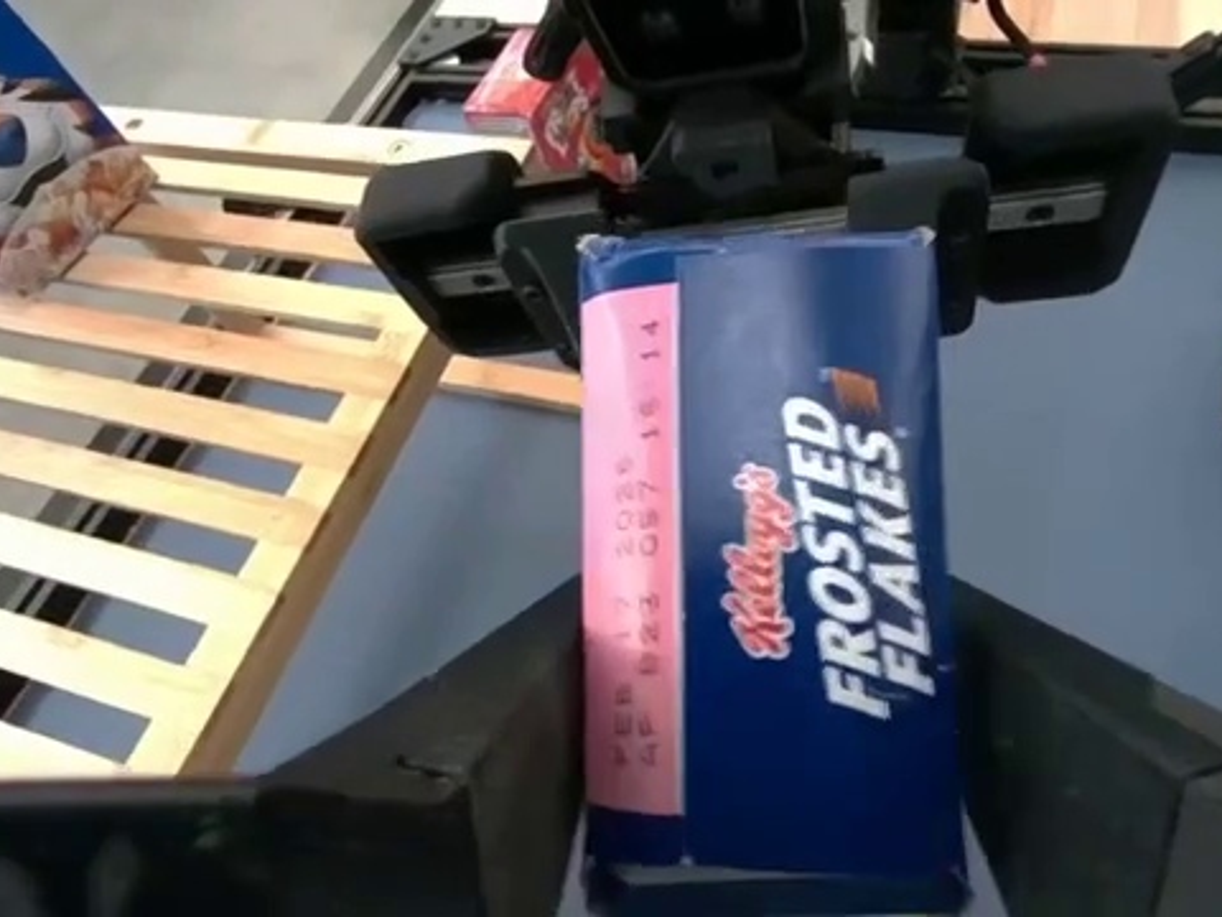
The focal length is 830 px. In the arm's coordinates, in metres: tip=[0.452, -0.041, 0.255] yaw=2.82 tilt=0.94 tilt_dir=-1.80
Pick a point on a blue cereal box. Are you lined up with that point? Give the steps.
Blue cereal box: pixel (759, 510)
Where the gripper would land, going straight down: (765, 611)
Gap right in the image: about 0.001 m
Gap up in the image: about -0.002 m
Image right, in the arm's axes = (cos(yaw), sin(yaw)) = (cos(2.82), sin(2.82)) = (-0.949, 0.316)
Image up, in the arm's axes = (-sin(yaw), cos(yaw)) = (-0.316, -0.949)
Move = gap right * image right + gap up * image up = 0.001 * (-0.949, 0.316) + (-0.002) * (-0.316, -0.949) = (0.000, 0.002) m
Target = tip + move = (0.452, -0.041) + (0.000, 0.002) = (0.452, -0.039) m
Length of the move = sqrt(0.000^2 + 0.002^2) = 0.002 m
Lined up (within 0.02 m)? 0.002 < 0.02, so yes
